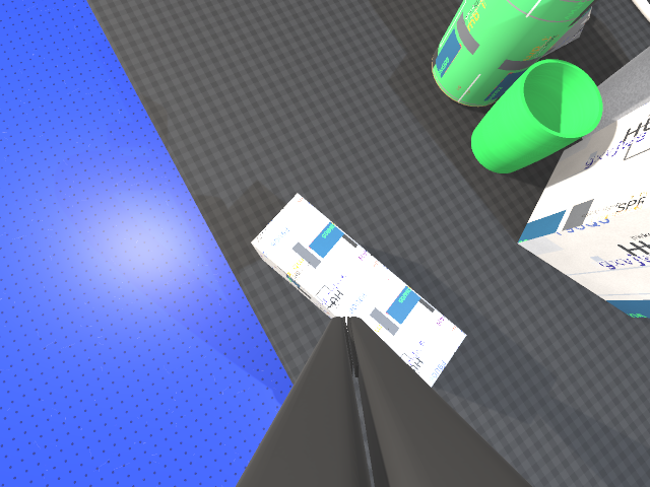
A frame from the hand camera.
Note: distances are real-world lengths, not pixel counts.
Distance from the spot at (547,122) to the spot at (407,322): 192 millimetres
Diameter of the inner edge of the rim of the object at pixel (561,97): 50 millimetres
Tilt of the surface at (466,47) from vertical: 0 deg
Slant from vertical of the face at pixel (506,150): 4 deg
